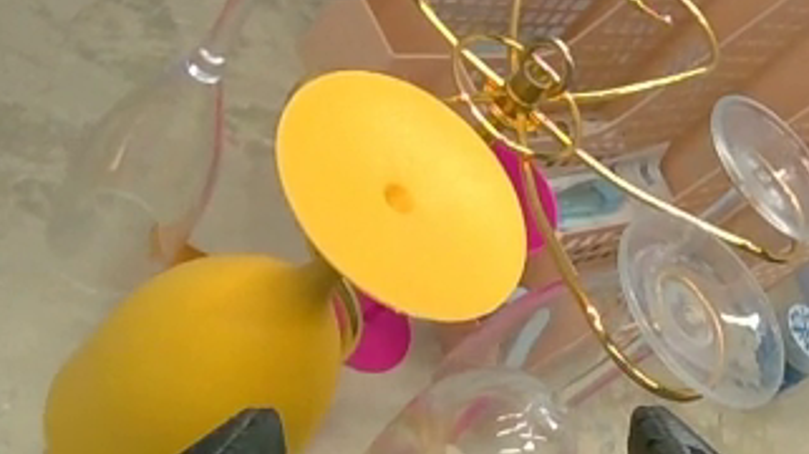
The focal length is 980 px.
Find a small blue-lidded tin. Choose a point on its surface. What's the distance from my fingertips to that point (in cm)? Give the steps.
Where the fingertips would meet: pixel (454, 426), depth ~ 14.8 cm
Small blue-lidded tin: pixel (807, 339), depth ~ 86.3 cm
Forward = object depth - fingertip depth = 86.3 - 14.8 = 71.5 cm
Right of the fingertips ~ 27.1 cm
Down from the fingertips ~ 4.4 cm
Total distance = sqrt(forward**2 + right**2 + down**2) = sqrt(71.5**2 + 27.1**2 + 4.4**2) = 76.6 cm
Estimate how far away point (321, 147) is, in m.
0.242
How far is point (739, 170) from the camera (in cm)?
36.6
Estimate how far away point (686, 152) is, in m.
0.915
